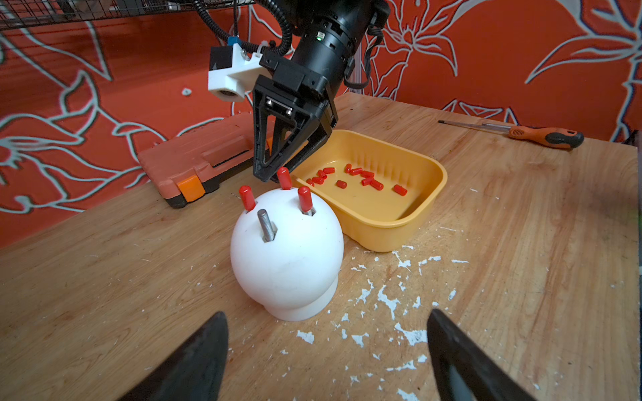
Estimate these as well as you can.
fingers to the yellow tray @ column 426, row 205 how far -> 8.4 in.
how much distance between gripper fingers and the white dome -> 3.8 in.
